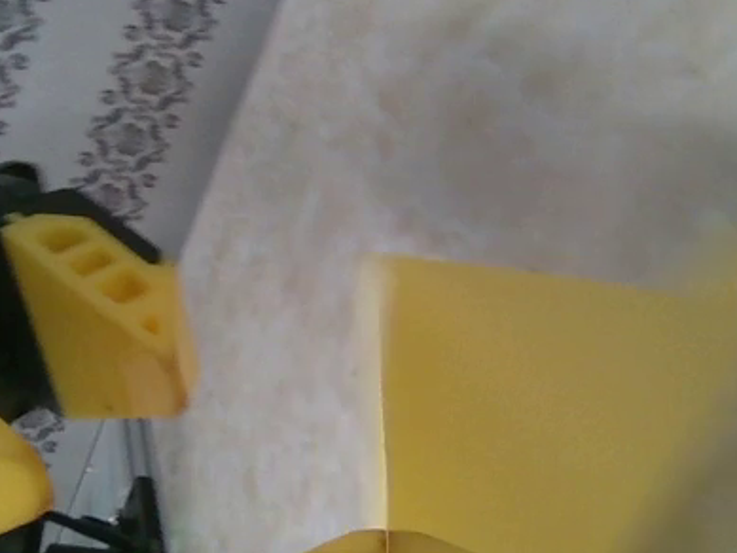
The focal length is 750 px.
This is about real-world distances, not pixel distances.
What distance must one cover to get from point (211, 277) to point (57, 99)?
229 mm

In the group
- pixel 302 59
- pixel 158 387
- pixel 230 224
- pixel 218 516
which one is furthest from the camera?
pixel 230 224

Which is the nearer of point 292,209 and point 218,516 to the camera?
point 218,516

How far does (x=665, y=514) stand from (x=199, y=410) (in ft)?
1.236

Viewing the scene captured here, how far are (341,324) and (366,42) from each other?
175mm

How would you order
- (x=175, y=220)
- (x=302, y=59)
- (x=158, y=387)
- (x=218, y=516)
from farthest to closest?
(x=175, y=220), (x=302, y=59), (x=218, y=516), (x=158, y=387)

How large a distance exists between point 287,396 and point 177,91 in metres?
0.397

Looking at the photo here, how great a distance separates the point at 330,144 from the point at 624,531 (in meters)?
0.303

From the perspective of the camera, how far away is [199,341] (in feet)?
1.795

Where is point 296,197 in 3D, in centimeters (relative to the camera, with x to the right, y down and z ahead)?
(-4.4, -4.8, 45.7)

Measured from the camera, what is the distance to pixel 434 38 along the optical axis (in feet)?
1.166

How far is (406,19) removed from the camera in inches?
15.38

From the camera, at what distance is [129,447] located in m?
0.637

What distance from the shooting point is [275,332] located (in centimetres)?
42.3

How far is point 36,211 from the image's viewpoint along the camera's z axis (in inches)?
7.59

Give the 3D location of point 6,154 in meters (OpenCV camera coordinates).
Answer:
(-0.314, -0.106, 0.650)

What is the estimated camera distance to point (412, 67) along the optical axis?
0.370 m

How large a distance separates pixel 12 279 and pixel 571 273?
0.515 ft

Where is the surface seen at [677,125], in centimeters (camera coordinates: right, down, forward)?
(8.6, -4.2, 20.6)

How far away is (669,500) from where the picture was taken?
0.569ft

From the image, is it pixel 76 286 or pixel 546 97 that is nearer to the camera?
pixel 76 286

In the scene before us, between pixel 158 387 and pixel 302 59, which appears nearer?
pixel 158 387

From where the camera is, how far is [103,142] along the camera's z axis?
2.211ft
